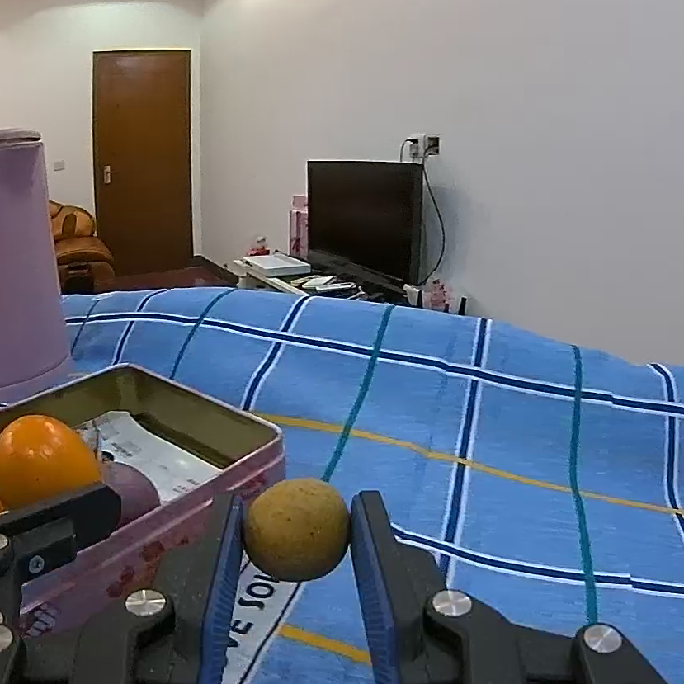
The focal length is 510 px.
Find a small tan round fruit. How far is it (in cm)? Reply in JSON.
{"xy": [297, 527], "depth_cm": 11.1}
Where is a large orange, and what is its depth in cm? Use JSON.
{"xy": [40, 456], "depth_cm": 13.9}
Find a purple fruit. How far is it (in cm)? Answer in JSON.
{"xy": [137, 493], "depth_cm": 21.5}
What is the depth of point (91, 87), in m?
3.535
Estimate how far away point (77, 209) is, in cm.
351.4
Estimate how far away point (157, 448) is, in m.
0.322
